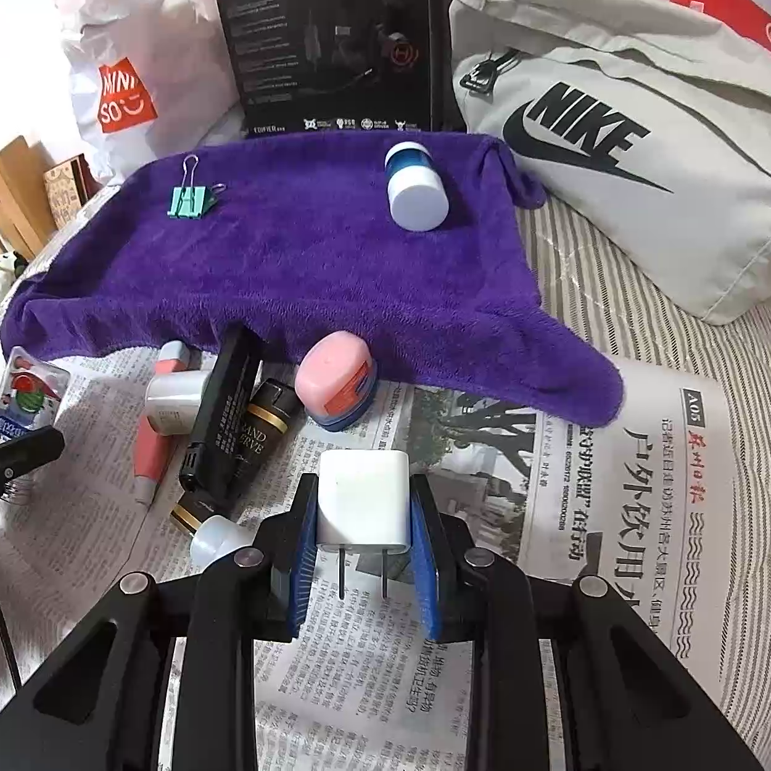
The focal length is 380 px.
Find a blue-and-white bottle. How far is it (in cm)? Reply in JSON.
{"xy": [414, 185], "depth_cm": 19.7}
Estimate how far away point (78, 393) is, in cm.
19.0
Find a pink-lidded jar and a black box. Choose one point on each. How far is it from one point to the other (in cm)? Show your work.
Pink-lidded jar: pixel (333, 382), depth: about 13.9 cm
Black box: pixel (219, 419), depth: about 13.9 cm
Gap in the image plane: about 4.7 cm
Depth gap = 13.9 - 13.9 = 0.0 cm
Straight-line distance = sqrt(gap in the image plane^2 + depth gap^2) = sqrt(4.7^2 + 0.0^2) = 4.7 cm
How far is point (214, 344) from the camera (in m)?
0.18
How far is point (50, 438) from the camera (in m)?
0.14
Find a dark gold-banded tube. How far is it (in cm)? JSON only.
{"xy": [258, 438], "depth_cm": 15.3}
